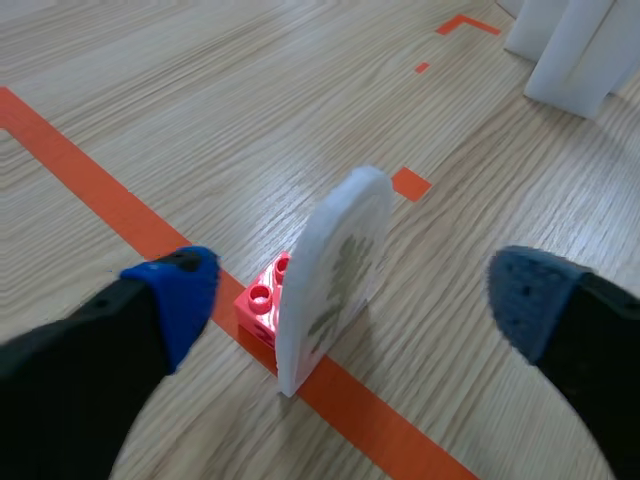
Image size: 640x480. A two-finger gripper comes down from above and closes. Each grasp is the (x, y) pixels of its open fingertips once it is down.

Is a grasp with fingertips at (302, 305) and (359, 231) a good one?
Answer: No

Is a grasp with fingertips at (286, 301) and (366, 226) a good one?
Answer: No

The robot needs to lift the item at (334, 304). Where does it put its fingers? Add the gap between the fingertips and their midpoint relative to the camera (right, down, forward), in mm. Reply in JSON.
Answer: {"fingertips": [[291, 238], [377, 294]], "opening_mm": 32, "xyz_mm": [3, 5, 119]}

